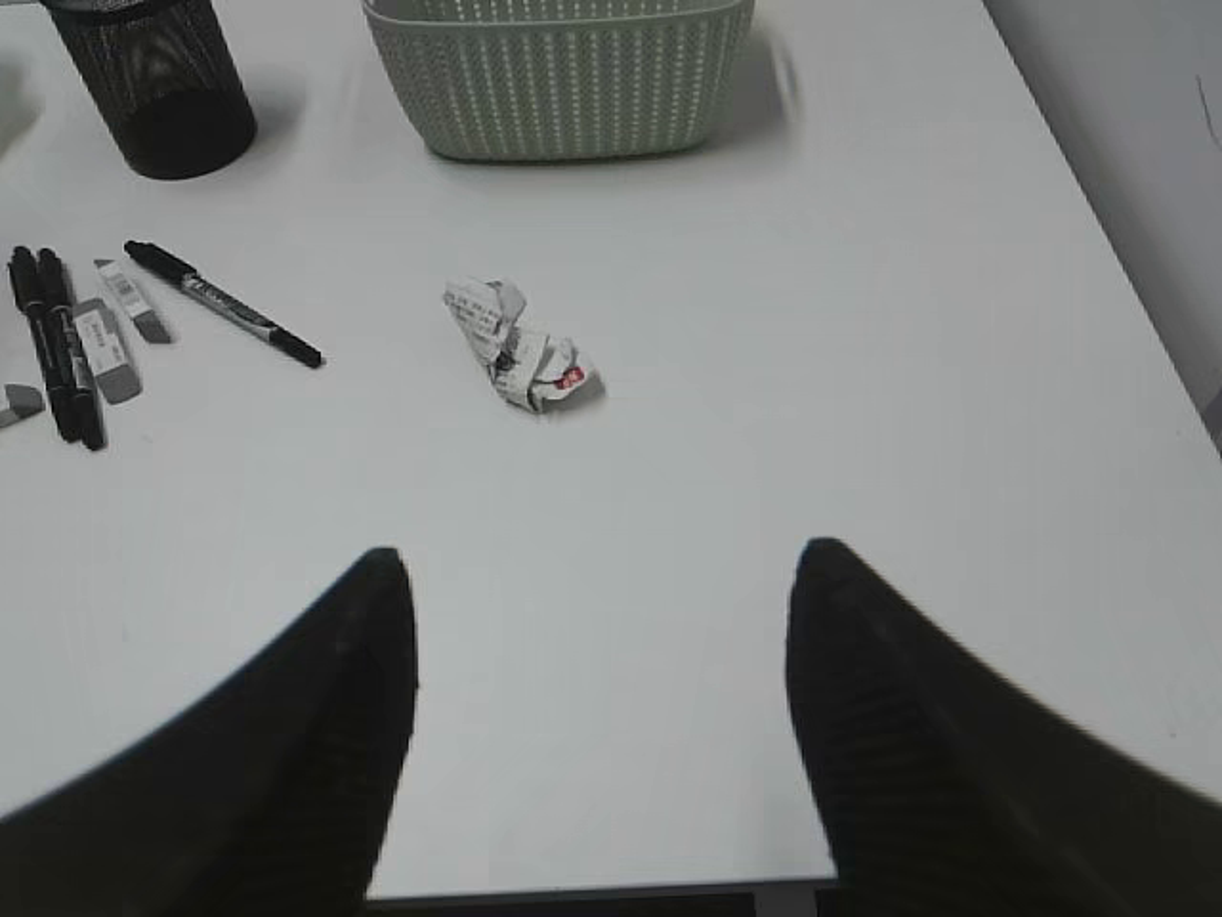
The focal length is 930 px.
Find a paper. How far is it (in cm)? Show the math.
Location: (531, 367)
Edges: (463, 280), (560, 398)
Size in the image = sqrt((560 - 463)^2 + (398 - 280)^2) = 153 px
Actual size ≈ 7.1 cm
Distance from the camera = focal length * actual size / size in the image = 930 * 7.1 / 153 = 43.2 cm
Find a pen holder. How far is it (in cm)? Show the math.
Location: (155, 62)
Edges: (95, 103), (222, 36)
Size in the image = sqrt((222 - 95)^2 + (103 - 36)^2) = 144 px
Actual size ≈ 7.4 cm
Distance from the camera = focal length * actual size / size in the image = 930 * 7.4 / 144 = 47.8 cm
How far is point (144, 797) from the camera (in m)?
0.07
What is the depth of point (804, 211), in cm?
49.3
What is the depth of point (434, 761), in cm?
32.5
